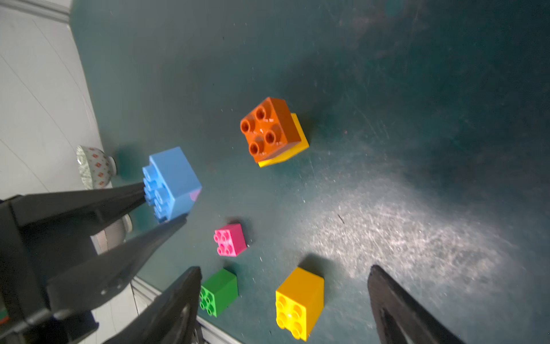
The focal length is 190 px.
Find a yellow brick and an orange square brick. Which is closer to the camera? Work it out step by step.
Yellow brick: pixel (300, 294), depth: about 17.5 cm
Orange square brick: pixel (268, 128), depth: about 12.9 cm
Comparison: 12.9 < 17.5
Closer to the camera: orange square brick
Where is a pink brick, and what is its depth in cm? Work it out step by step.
Pixel: (228, 237)
Endpoints: (218, 244), (243, 237)
Size in the image = sqrt((243 - 218)^2 + (244 - 237)^2) = 26 px
Actual size: about 3.5 cm
Depth = focal length * actual size / size in the image = 190 * 3.5 / 26 = 25.6 cm
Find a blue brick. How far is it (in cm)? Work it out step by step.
Pixel: (172, 184)
Endpoints: (145, 193), (194, 174)
Size in the image = sqrt((194 - 145)^2 + (193 - 174)^2) = 53 px
Actual size: about 3.6 cm
Depth = focal length * actual size / size in the image = 190 * 3.6 / 53 = 12.9 cm
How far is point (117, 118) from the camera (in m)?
0.47
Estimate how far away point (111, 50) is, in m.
0.43
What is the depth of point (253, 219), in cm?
23.5
